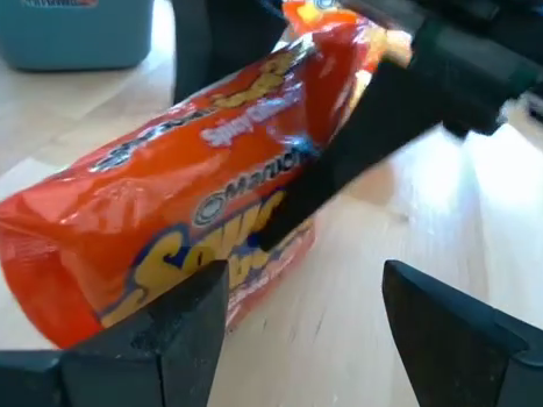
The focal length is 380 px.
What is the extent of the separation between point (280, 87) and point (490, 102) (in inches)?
2.28

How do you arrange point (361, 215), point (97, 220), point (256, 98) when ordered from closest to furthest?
point (97, 220) → point (256, 98) → point (361, 215)

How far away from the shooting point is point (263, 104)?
11.3 centimetres

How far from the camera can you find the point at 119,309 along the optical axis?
0.293 ft

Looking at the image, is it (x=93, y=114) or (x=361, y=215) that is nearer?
(x=361, y=215)

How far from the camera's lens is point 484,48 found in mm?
87

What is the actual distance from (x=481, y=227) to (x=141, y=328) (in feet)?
0.799

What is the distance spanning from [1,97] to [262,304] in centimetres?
26.1

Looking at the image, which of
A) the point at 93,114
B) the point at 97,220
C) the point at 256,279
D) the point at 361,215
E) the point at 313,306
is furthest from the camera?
the point at 93,114

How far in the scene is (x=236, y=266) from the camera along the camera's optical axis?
126 mm

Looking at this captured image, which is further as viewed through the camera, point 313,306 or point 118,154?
point 313,306

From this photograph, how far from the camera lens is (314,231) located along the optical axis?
21.6cm

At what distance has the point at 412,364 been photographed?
8.8 cm

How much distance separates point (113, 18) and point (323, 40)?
9.95 inches

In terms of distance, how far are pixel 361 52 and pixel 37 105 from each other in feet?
0.875

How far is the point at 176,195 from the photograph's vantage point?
0.299 ft

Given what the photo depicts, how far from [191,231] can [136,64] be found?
30.6 centimetres

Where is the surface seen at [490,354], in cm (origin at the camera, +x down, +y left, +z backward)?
(2.5, -3.6, -6.2)

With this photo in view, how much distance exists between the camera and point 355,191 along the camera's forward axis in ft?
0.843

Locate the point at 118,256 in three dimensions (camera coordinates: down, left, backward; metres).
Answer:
(0.012, 0.034, -0.083)

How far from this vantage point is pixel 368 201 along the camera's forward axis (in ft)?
0.824

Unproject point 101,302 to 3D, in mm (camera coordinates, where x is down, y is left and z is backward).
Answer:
(23, 39, -85)

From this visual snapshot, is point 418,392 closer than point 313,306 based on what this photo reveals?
Yes
